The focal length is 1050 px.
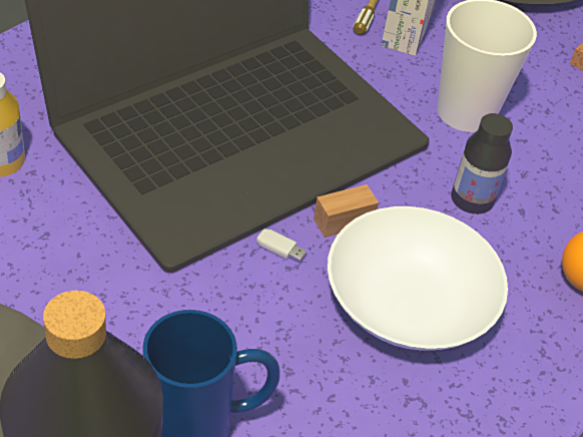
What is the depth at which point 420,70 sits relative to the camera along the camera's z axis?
116.1cm

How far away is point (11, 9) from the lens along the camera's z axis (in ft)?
8.593

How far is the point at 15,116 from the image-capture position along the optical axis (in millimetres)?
957

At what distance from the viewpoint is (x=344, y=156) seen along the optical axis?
3.415ft

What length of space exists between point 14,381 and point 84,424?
5.1 cm

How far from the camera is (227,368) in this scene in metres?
0.740

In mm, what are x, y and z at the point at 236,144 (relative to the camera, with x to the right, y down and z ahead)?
(-54, -73, 1037)

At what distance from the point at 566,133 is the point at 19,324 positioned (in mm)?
598

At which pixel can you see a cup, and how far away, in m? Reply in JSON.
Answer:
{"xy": [477, 70], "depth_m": 1.029}

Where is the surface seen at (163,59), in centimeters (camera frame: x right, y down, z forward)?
(-13.0, -16.2, 107.0)

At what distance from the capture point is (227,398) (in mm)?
769

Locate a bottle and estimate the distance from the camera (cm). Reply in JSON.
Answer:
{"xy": [83, 414], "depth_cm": 53.4}

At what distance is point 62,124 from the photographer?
40.63 inches

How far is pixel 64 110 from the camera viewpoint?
1.026 m

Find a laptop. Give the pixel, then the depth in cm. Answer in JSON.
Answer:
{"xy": [198, 72], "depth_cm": 110.4}

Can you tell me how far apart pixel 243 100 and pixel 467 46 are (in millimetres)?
232
